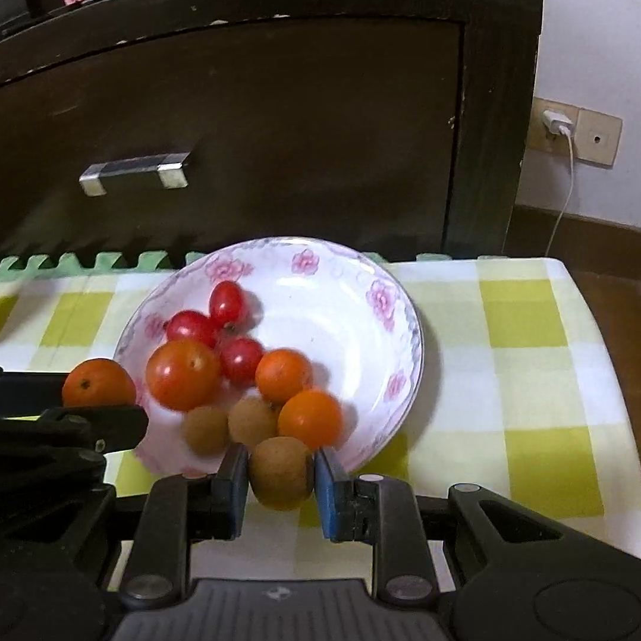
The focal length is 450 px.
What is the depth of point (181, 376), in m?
0.239
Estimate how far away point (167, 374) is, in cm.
24.0
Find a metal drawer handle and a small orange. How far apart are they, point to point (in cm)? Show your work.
Metal drawer handle: at (100, 177), depth: about 30.1 cm
Small orange: at (311, 416), depth: about 21.8 cm
Offset across the image: about 22.4 cm
Depth offset = 30.1 - 21.8 = 8.3 cm
Straight-line distance = sqrt(offset across the image^2 + depth offset^2) = sqrt(22.4^2 + 8.3^2) = 23.9 cm
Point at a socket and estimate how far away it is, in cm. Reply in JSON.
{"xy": [596, 131], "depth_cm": 50.4}
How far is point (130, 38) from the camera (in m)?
0.226
